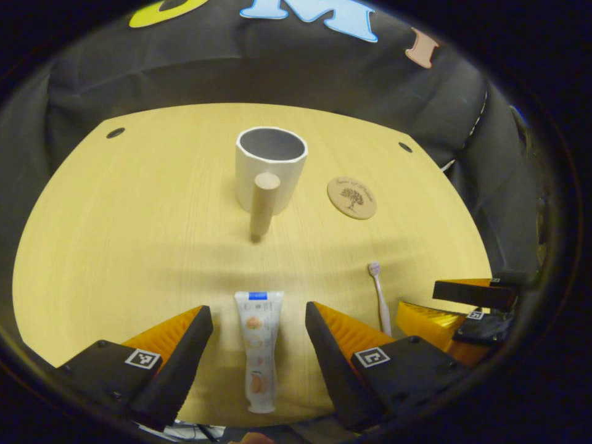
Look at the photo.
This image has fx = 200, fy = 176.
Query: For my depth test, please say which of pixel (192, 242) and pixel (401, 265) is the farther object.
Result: Pixel (401, 265)
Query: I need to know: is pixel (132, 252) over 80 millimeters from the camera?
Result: Yes
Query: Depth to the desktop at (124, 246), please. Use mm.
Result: About 188 millimeters
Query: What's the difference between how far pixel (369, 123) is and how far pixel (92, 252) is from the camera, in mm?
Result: About 446 millimeters
